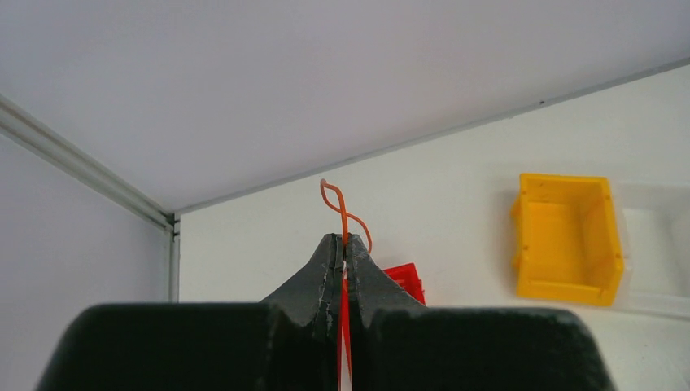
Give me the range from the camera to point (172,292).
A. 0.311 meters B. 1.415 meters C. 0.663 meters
C
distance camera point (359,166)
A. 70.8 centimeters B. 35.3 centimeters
A
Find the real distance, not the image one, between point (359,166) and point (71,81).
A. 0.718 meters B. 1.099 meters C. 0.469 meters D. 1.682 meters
C
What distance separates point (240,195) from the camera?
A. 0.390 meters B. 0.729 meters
B
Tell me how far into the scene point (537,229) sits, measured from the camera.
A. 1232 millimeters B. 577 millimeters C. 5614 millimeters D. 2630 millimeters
B
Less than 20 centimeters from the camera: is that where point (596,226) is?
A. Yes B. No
B
